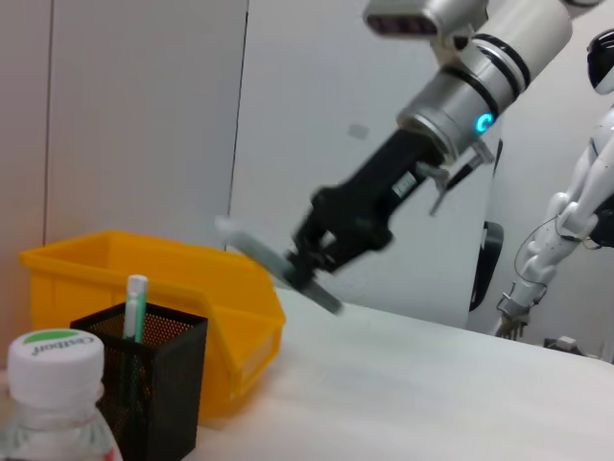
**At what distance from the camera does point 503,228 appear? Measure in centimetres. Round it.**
Approx. 234 centimetres

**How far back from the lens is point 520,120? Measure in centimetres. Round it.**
Approx. 226 centimetres

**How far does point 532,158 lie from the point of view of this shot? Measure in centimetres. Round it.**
Approx. 226 centimetres

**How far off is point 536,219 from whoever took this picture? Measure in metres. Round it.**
Approx. 2.30 metres

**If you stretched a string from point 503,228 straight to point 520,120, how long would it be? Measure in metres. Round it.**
Approx. 0.42 metres

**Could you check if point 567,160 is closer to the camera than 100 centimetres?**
No

